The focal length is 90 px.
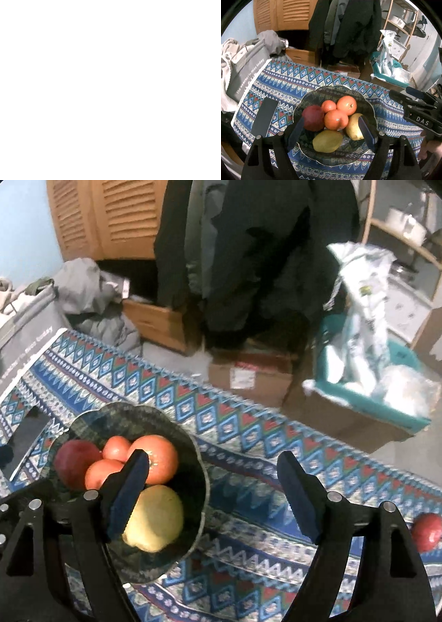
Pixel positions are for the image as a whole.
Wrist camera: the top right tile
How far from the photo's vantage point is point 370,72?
1.751 ft

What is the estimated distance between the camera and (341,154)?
8.19 inches

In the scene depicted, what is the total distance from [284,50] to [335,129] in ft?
2.770

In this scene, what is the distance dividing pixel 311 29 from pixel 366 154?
0.687 metres

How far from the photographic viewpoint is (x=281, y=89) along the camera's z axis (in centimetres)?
29.4

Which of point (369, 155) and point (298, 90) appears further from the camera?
point (298, 90)

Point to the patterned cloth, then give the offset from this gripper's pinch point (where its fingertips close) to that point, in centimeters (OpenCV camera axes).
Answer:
(298,84), offset (-12.7, -6.8, 18.3)

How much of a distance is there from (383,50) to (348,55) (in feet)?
0.918

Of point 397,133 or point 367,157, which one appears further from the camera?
point 397,133

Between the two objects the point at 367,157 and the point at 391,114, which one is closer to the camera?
the point at 367,157

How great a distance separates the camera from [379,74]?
1.486ft

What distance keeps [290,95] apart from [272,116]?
0.106 metres

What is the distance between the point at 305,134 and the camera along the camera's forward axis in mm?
231

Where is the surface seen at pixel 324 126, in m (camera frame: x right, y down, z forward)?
(-0.017, 0.090, 0.220)

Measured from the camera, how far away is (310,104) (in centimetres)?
28.1

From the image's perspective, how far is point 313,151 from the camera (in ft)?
0.653

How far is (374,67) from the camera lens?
0.494 metres

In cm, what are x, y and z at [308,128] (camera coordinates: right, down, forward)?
(-5.8, 9.1, 20.3)
